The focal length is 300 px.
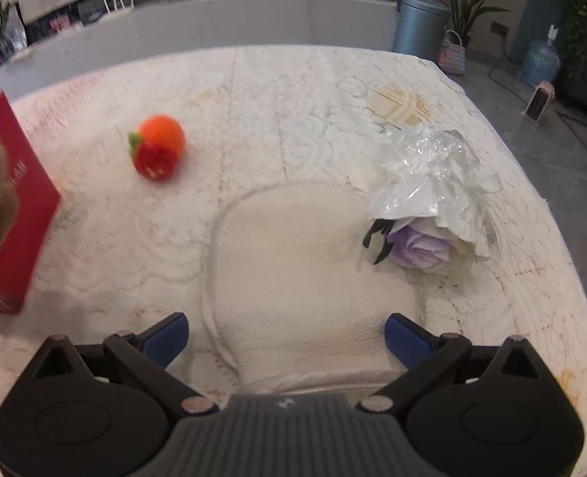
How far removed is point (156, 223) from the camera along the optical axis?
199mm

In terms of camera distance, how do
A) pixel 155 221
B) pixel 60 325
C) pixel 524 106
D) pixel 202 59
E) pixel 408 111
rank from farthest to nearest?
pixel 524 106
pixel 202 59
pixel 408 111
pixel 155 221
pixel 60 325

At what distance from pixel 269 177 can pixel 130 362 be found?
17.8cm

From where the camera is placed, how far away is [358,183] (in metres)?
0.227

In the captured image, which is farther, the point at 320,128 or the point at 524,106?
the point at 524,106

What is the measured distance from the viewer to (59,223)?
0.643 ft

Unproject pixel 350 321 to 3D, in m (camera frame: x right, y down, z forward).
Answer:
(0.031, 0.045, 0.159)

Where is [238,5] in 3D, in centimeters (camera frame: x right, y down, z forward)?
(-25.9, -111.7, 113.1)

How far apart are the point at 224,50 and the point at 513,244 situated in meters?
0.434

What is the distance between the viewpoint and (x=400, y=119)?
0.286m

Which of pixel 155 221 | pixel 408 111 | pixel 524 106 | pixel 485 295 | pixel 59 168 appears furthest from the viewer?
pixel 524 106

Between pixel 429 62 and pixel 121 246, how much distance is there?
499 millimetres

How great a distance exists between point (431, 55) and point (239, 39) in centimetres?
95.9

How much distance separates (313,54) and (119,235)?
35.1 centimetres

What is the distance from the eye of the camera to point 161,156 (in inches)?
8.26

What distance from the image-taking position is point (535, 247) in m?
0.200

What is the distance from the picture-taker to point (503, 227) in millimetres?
210

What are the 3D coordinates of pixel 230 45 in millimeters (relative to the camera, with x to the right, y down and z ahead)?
(-316, -980, 1307)

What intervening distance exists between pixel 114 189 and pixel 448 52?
167.7cm

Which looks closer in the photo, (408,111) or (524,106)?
(408,111)

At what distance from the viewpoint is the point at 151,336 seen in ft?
0.306

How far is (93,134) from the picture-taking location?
262 millimetres

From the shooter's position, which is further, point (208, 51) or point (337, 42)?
point (337, 42)
